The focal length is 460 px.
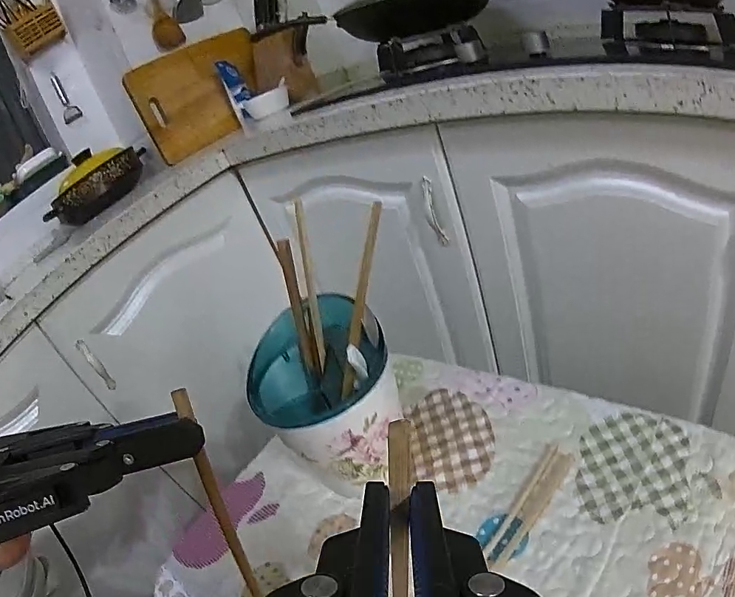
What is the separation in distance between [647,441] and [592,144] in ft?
1.06

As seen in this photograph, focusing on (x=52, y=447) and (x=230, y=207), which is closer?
(x=52, y=447)

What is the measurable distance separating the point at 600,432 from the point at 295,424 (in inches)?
9.94

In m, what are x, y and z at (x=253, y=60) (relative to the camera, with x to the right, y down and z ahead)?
(-0.312, -0.661, 1.101)

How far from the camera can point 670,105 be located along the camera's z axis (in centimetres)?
34.4

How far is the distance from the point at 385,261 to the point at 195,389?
17.01 inches

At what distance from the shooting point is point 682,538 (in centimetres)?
23.3

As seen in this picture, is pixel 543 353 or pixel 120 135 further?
pixel 120 135

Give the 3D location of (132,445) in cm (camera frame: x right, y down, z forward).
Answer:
(-10.5, 6.0, 17.5)

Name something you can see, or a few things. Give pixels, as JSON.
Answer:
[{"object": "paler chopstick", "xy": [400, 552]}]

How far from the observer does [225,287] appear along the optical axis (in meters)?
0.86

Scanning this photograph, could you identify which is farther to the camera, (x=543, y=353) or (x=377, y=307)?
(x=377, y=307)

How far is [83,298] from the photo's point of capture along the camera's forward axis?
2.102ft

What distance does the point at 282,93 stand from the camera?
3.313 feet

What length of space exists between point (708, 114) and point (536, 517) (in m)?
0.41

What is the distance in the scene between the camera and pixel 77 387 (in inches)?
25.12

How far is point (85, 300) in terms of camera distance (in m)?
0.64

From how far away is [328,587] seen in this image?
69 millimetres
